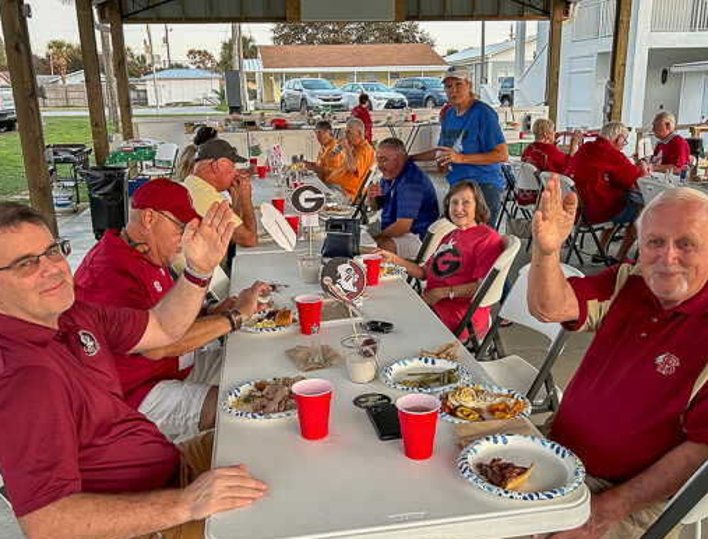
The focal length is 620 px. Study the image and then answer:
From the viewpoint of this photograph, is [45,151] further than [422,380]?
Yes

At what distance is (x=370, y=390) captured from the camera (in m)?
1.76

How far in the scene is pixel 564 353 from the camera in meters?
3.96

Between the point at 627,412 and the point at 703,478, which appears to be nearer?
the point at 703,478

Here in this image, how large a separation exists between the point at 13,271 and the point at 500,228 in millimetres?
7045

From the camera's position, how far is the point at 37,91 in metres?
6.45

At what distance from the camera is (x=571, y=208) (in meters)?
1.74

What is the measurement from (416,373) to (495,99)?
68.3 feet

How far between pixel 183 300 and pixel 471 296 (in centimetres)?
153

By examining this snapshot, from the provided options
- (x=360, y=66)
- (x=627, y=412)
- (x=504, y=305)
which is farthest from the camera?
(x=360, y=66)

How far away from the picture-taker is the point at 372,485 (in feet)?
4.23

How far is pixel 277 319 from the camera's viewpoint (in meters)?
2.29

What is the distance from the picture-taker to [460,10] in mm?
12834

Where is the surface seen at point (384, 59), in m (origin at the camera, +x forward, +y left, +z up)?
(31.53, -1.56, 10.64)

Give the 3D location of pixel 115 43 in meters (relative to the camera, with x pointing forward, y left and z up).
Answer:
(11.42, 4.33, 4.09)

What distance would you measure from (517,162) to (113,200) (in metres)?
4.57

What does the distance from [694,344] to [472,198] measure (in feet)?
5.62

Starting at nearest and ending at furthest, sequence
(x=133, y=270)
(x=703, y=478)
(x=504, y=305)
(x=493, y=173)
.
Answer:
(x=703, y=478) < (x=133, y=270) < (x=504, y=305) < (x=493, y=173)

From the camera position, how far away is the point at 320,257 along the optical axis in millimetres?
3175

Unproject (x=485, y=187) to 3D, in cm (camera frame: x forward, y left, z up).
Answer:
(457, -97, 60)

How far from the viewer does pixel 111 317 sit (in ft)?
5.85

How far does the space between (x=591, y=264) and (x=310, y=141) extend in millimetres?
6769

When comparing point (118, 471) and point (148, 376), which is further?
point (148, 376)
